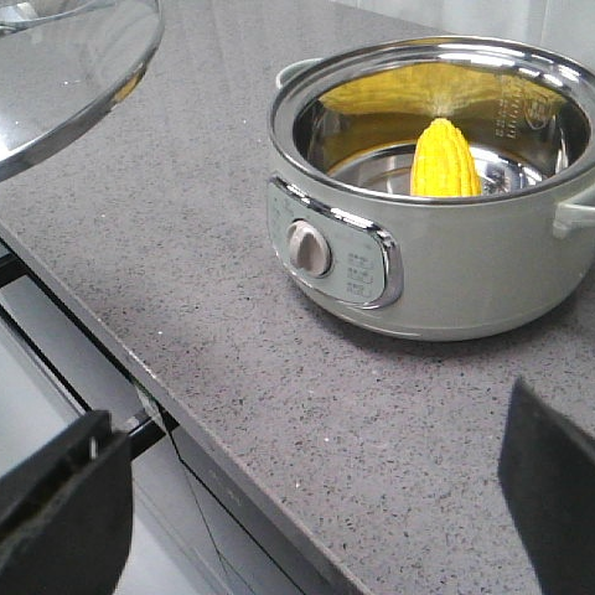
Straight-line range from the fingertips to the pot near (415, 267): 26.6 cm.
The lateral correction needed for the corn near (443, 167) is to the right.
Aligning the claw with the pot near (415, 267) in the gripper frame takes 6.6 cm right and 5.0 cm down.
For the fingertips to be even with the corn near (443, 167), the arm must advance 34.7 cm.
